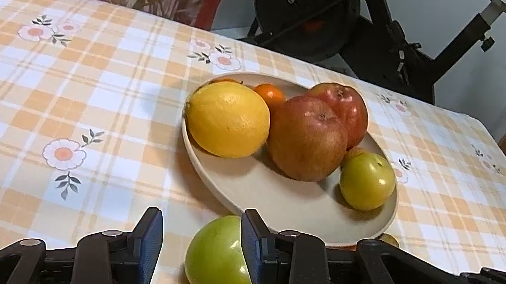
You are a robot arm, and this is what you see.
(1) check: width of the red apple near (306, 134) < 3 centimeters? Yes or no?
Solution: No.
(2) Set the gripper width for the lemon near (225, 114): how wide is it? Give it in centimetres.
Solution: 6.2 centimeters.
(3) Distance from camera: which is greater, the green apple near (217, 271) or the red apple near (306, 134)?
Solution: The red apple.
